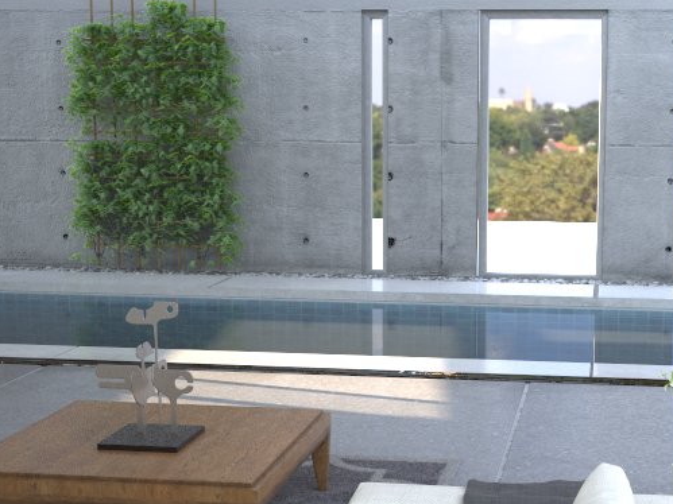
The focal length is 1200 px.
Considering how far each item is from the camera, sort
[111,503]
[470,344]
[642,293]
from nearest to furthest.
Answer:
[111,503], [470,344], [642,293]

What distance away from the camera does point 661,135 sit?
10650 millimetres

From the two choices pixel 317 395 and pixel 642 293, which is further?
pixel 642 293

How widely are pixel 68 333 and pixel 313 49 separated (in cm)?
381

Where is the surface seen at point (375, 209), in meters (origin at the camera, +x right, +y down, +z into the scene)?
(0.38, -0.40, 11.41)

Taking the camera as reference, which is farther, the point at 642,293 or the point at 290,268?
the point at 290,268

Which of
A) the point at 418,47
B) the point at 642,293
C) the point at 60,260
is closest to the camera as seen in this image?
the point at 642,293

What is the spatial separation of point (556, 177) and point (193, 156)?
3402mm

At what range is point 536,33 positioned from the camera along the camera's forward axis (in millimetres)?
10876

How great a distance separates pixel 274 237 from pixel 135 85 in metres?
1.90

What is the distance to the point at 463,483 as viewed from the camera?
16.6 feet

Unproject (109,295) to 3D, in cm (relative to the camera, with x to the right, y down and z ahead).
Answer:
(-197, 39, 1078)

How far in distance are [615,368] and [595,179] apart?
13.0 ft

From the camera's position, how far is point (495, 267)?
1120cm

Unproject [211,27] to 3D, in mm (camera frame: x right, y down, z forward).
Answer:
(-1149, -2082, 11323)

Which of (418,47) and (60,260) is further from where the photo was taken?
(60,260)

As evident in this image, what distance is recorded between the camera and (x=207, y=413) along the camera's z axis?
16.1ft

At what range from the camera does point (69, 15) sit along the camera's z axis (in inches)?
464

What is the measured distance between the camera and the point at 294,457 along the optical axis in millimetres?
4403

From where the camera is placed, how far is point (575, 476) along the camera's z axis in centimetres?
510

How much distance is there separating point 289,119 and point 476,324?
325cm

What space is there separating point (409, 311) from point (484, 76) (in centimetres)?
255

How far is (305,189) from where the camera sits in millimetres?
11458
